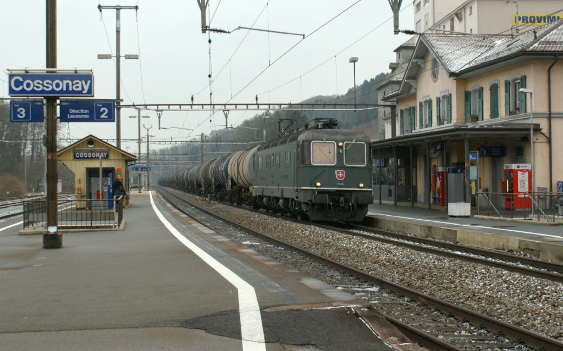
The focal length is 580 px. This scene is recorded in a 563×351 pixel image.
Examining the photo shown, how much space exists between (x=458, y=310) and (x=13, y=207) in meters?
35.5

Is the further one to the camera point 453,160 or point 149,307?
point 453,160

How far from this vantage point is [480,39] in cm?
3338

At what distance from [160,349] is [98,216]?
572 inches

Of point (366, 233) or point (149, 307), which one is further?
point (366, 233)

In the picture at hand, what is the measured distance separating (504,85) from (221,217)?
13727 millimetres

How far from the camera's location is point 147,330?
227 inches

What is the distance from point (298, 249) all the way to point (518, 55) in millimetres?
15323

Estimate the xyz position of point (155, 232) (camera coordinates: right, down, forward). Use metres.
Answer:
(-3.71, 1.67, 17.16)

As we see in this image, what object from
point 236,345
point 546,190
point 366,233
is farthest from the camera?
point 546,190

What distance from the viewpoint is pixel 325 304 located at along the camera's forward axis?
22.1 feet

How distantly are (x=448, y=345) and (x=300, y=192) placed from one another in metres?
14.2

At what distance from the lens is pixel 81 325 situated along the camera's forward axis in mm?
5957

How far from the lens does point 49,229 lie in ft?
42.5

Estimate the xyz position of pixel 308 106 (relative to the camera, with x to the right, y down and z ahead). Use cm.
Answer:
(184, -469, 3934)

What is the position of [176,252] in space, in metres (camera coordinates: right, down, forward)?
(-2.17, 1.59, 12.04)

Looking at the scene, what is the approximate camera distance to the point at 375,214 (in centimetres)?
2375

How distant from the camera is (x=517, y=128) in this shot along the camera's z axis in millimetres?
22547

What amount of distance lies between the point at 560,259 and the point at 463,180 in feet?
43.7

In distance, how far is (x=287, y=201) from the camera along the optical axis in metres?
22.4

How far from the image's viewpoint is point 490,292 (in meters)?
8.79

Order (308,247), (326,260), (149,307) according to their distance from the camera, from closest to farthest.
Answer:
(149,307) → (326,260) → (308,247)
